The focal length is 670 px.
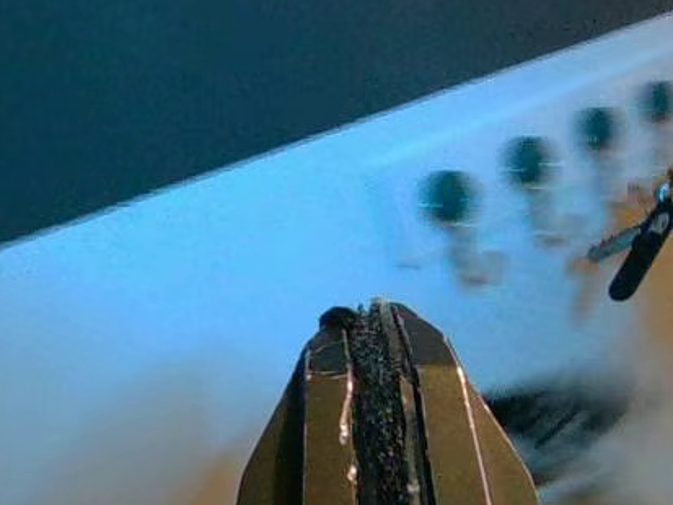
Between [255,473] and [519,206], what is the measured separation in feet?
0.638

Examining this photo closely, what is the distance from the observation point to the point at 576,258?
0.258 m

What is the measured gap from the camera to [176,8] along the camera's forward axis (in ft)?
0.602

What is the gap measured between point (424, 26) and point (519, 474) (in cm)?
18.1

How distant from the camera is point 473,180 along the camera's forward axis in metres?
0.240

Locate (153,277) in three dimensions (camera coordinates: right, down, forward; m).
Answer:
(-0.052, 0.007, 0.185)

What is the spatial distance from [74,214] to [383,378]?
121mm

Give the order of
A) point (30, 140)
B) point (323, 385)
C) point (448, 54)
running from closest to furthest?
1. point (323, 385)
2. point (30, 140)
3. point (448, 54)

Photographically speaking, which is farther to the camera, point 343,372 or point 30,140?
point 30,140

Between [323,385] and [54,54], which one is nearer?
[323,385]

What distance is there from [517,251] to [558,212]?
25mm

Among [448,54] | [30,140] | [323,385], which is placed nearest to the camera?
[323,385]

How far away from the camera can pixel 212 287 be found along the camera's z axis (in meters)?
0.194

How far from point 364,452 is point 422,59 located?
17.3 cm

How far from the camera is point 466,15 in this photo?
0.757ft

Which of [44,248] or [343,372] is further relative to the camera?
[44,248]

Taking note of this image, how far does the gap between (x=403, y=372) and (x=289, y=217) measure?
0.424ft

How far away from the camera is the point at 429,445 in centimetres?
7.2

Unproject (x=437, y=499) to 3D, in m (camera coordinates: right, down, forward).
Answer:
(0.010, 0.025, 0.067)

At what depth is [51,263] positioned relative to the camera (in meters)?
0.172

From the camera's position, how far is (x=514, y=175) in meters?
0.249

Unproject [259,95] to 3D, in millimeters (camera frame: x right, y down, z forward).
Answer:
(-23, -46, 195)

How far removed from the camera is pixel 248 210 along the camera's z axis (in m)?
0.201
